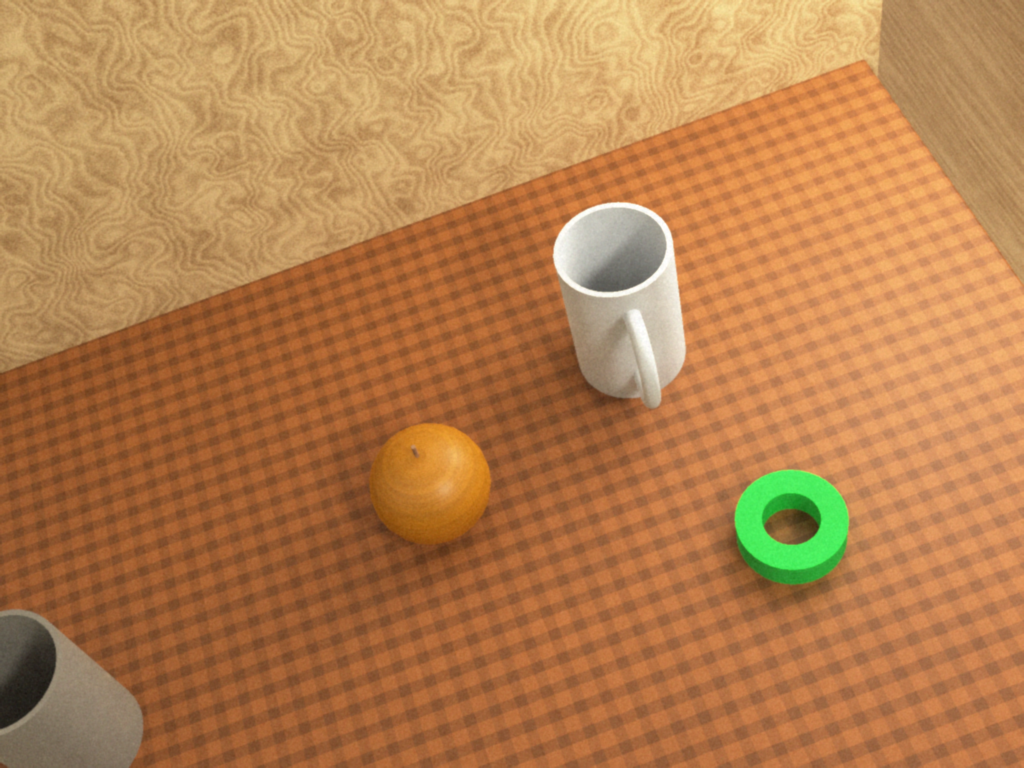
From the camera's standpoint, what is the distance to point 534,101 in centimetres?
87.9

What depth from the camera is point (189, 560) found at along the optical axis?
81.9cm

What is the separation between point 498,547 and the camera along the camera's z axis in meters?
0.787

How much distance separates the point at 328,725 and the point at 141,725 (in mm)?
108

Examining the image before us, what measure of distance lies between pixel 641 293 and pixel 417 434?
0.148 m

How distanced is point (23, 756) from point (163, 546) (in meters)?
0.169

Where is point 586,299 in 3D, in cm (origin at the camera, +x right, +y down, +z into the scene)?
(4.1, -4.7, 75.0)

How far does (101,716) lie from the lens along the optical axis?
71.7cm

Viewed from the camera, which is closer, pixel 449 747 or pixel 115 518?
pixel 449 747

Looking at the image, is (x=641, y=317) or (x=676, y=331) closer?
(x=641, y=317)

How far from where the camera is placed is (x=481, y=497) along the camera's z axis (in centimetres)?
76.4

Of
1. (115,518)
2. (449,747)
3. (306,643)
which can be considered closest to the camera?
(449,747)

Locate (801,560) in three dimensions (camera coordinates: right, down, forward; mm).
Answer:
(155, 95, 729)

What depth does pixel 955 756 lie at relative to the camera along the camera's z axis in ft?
2.227

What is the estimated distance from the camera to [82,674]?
0.701 metres

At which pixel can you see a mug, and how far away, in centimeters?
(625, 317), 75.1 centimeters

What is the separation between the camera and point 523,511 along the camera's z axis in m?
0.797

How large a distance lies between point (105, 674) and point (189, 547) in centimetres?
10.6
